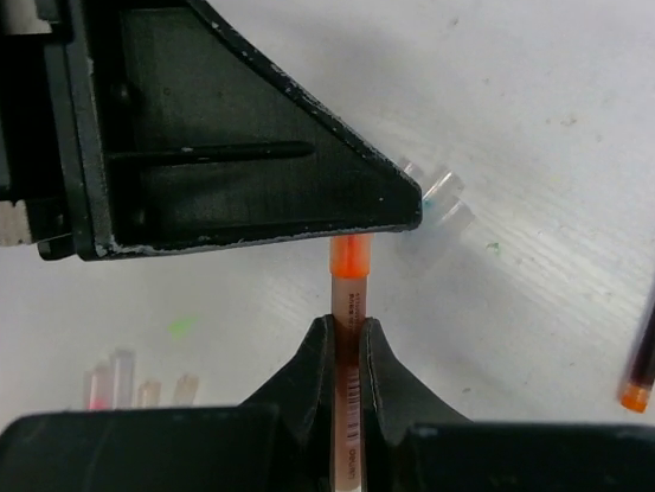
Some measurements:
**Question:** Tell me the distance between the camera and point (174, 402). Use cm.
**Answer:** 26.9

**Question:** Which is at a greater distance from the camera, point (319, 71) or point (211, 23)?
**Answer:** point (319, 71)

**Question:** How far off is point (518, 388) from whoever took this picture? Use cm.
**Answer:** 21.0

